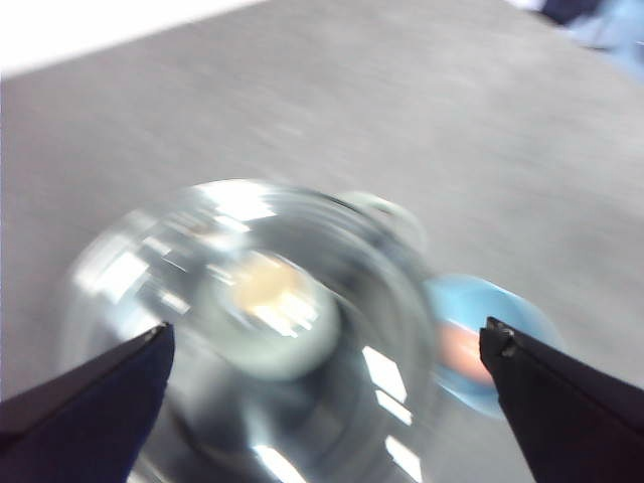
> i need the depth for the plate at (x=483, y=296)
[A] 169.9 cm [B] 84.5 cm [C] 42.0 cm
[C]
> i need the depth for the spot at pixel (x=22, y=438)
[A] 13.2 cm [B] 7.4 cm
[B]
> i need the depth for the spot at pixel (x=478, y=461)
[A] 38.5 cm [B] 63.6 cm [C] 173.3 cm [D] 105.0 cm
[A]
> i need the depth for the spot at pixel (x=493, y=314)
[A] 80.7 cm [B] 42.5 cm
[B]
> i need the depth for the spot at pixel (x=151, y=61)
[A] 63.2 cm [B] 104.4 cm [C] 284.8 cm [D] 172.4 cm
[A]
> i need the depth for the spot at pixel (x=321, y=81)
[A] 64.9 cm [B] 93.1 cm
[A]
